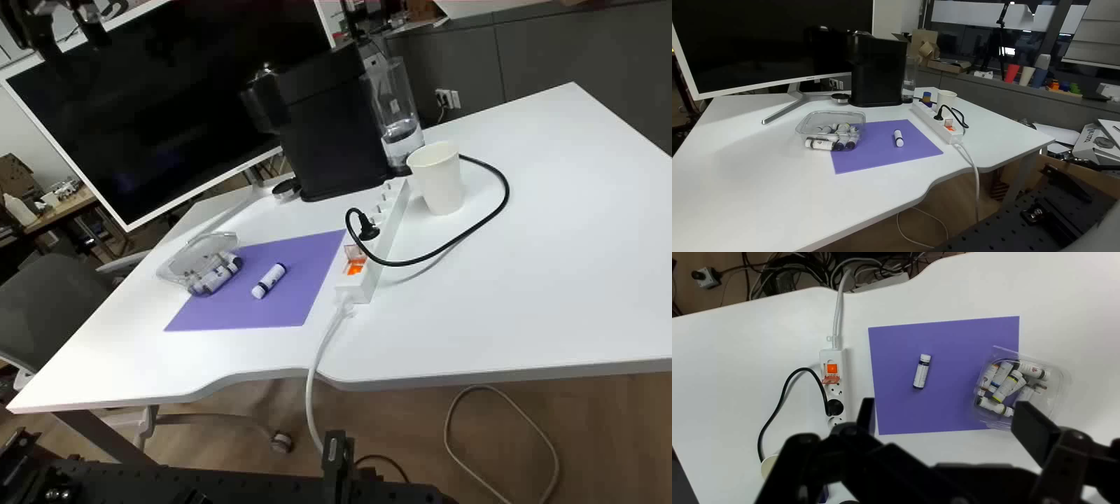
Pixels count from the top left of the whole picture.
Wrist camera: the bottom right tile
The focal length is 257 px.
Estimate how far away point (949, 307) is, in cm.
54.7
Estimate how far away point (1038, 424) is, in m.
0.131
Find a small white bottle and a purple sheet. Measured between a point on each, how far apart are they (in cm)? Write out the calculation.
Small white bottle: pixel (921, 372), depth ≈ 56.2 cm
Purple sheet: pixel (896, 357), depth ≈ 57.7 cm
Difference in the image plane ≈ 6.4 cm
Depth difference = 57.7 − 56.2 = 1.5 cm
Total distance = √(difference in the image plane² + depth difference²) = √(6.4² + 1.5²) = 6.6 cm
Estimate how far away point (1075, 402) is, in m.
0.593
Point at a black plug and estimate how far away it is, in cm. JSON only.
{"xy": [834, 407], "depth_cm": 56.4}
